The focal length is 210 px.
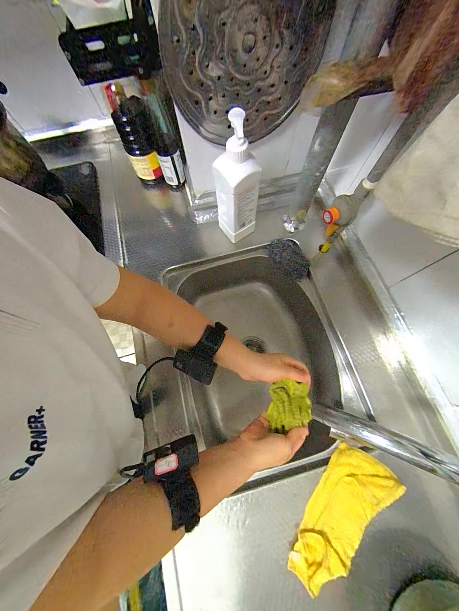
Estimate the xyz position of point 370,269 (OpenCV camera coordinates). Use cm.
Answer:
(36.2, -9.4, 53.0)

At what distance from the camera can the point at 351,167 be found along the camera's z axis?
1.679 ft

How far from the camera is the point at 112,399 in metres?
0.282

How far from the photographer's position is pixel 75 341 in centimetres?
22.3

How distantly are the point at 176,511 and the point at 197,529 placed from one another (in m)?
0.221

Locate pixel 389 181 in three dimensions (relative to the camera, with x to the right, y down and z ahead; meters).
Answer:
(0.187, -0.145, 0.241)

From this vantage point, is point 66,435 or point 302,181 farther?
point 302,181

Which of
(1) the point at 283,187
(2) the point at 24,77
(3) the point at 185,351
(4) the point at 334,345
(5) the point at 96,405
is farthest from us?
(2) the point at 24,77

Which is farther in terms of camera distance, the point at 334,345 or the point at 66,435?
the point at 334,345

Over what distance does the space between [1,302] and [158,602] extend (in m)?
0.797

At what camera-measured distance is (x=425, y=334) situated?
42.9 cm

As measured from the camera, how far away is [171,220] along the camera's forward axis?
0.794 meters

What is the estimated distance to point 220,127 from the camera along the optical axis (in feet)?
1.345

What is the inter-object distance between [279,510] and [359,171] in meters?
0.773

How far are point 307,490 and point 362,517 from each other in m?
0.101

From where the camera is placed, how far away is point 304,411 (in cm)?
37.4

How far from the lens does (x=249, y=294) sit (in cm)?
72.4

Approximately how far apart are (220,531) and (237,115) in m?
0.745

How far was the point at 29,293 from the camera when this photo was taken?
0.179 metres

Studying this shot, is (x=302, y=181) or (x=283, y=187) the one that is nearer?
(x=302, y=181)

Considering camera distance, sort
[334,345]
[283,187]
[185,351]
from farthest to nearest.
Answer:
[283,187] > [334,345] > [185,351]

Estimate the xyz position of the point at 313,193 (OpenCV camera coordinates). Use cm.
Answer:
(19.3, -25.9, 47.6)

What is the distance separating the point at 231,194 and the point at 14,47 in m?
0.853
